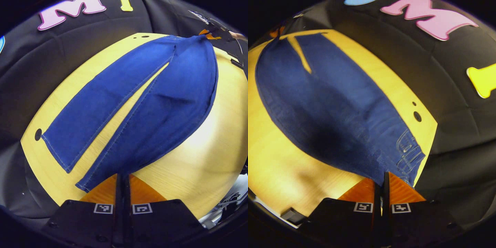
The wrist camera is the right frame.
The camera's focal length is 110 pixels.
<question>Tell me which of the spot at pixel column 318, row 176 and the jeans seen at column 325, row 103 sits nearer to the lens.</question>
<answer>the spot at pixel column 318, row 176</answer>
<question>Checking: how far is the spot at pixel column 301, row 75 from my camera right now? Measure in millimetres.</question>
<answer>approx. 220 millimetres</answer>
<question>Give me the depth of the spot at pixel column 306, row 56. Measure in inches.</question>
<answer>approx. 10.2 inches</answer>
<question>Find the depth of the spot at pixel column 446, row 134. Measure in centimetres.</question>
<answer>approx. 49.5 centimetres</answer>
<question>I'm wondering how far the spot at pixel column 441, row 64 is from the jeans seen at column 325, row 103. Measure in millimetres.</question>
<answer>approx. 417 millimetres</answer>
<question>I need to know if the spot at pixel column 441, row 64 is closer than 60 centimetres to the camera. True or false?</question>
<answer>true</answer>
